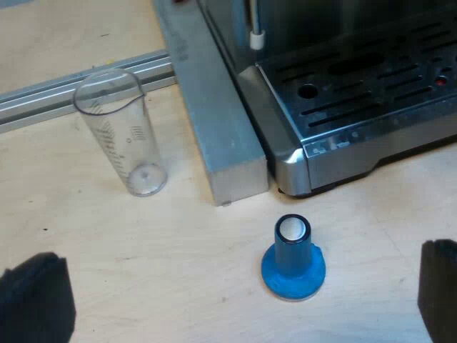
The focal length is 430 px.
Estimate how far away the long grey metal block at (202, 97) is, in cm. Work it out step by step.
True size: about 4.9 cm
Edge pixels: (185, 103), (234, 88)
Size in the image = sqrt((234 - 185)^2 + (103 - 88)^2) = 51 px
Depth = focal length * true size / size in the image = 430 * 4.9 / 51 = 41.3 cm
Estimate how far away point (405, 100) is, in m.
0.37
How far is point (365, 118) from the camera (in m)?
0.36
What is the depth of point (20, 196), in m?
0.43
